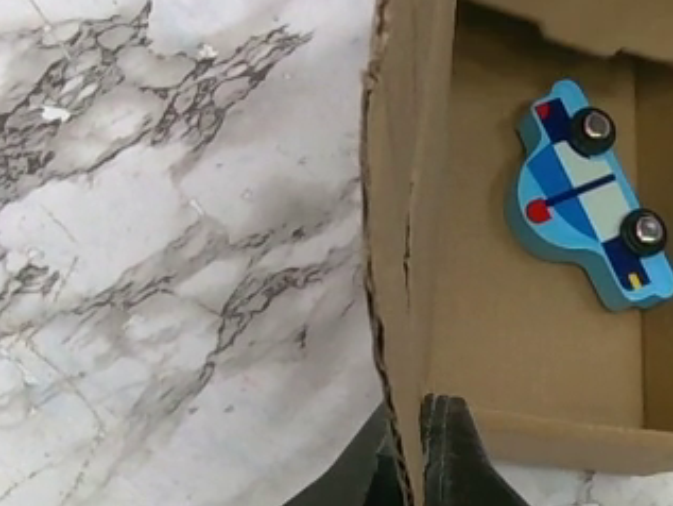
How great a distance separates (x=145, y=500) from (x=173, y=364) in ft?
0.139

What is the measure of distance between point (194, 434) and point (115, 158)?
0.318 ft

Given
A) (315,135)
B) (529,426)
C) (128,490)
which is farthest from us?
(315,135)

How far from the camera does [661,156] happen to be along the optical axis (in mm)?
285

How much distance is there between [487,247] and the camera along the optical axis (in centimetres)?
27.3

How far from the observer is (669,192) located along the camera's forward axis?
0.911 ft

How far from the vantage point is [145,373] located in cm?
26.9

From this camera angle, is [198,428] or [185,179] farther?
[185,179]

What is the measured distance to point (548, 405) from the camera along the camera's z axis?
0.260 m

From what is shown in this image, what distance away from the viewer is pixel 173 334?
0.899 feet

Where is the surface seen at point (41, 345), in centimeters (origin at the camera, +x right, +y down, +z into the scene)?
(-9.0, 2.9, 27.0)

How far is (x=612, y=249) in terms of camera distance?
26.4cm

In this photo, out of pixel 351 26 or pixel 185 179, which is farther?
pixel 351 26

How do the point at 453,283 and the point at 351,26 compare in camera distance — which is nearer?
the point at 453,283

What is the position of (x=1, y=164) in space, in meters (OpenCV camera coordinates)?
(-0.107, -0.028, 0.290)

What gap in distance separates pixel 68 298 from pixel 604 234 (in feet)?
0.565

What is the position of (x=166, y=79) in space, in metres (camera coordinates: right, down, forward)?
(-0.058, -0.060, 0.305)

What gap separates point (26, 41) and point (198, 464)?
15.7 cm

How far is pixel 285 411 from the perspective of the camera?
26.7 cm

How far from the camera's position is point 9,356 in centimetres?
26.9

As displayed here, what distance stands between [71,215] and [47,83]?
0.160 ft

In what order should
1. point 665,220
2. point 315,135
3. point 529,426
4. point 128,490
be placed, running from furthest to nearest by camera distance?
point 315,135 > point 665,220 > point 128,490 > point 529,426

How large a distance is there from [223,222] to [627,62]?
6.28 inches
